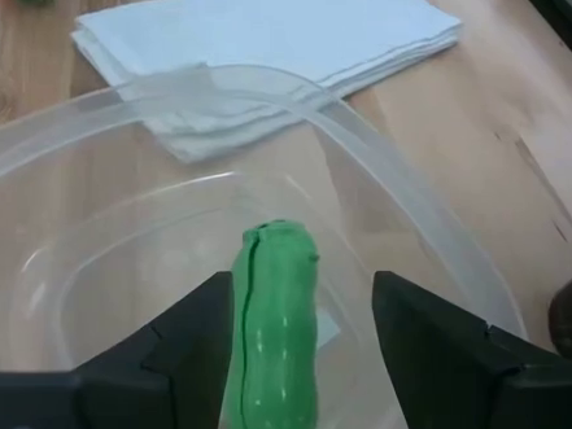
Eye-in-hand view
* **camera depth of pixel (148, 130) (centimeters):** 20.9
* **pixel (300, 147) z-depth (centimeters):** 22.4
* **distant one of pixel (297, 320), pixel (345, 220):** pixel (345, 220)
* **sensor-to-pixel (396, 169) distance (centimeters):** 22.9
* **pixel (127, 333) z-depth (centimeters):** 15.5
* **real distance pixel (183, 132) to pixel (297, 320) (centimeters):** 11.2
